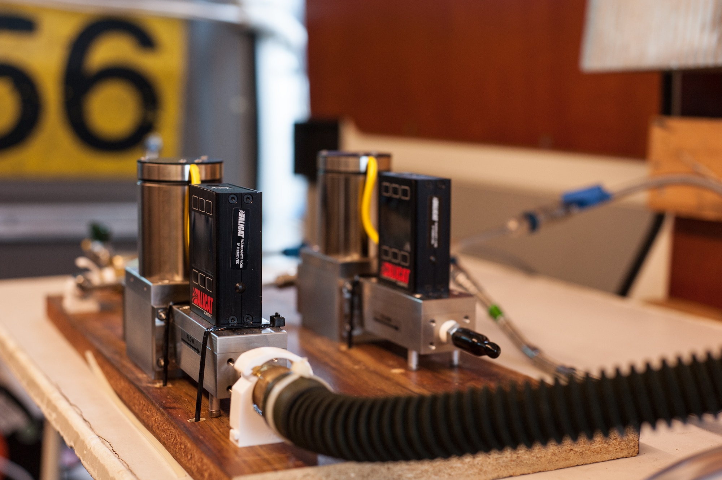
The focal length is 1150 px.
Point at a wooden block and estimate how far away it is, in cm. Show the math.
Position in the image: (346, 379)
Opposite edges: (65, 336), (636, 448)
Apparent span = sqrt((636 - 65)**2 + (448 - 336)**2) = 582 px
Actual span ~ 43.7 cm
Distance = focal length * actual span / apparent span = 1150 * 43.7 / 582 = 86.3 cm
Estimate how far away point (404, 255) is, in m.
0.930
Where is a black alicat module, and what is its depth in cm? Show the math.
Position in the image: (224, 254)
Opposite edges: (221, 184), (229, 326)
Apparent span = sqrt((229 - 221)**2 + (326 - 184)**2) = 142 px
Actual span ~ 10.1 cm
Distance = focal length * actual span / apparent span = 1150 * 10.1 / 142 = 81.8 cm
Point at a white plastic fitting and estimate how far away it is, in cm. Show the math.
Position in the image: (244, 393)
Opposite edges: (238, 446), (273, 347)
Apparent span = sqrt((273 - 238)**2 + (446 - 347)**2) = 105 px
Actual span ~ 7.1 cm
Distance = focal length * actual span / apparent span = 1150 * 7.1 / 105 = 77.8 cm
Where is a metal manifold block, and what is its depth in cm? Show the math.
Position in the image: (415, 318)
Opposite edges: (363, 307), (474, 330)
Apparent span = sqrt((474 - 363)**2 + (330 - 307)**2) = 113 px
Actual span ~ 9.1 cm
Distance = focal length * actual span / apparent span = 1150 * 9.1 / 113 = 92.6 cm
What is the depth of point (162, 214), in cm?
92.1
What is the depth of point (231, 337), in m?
0.805
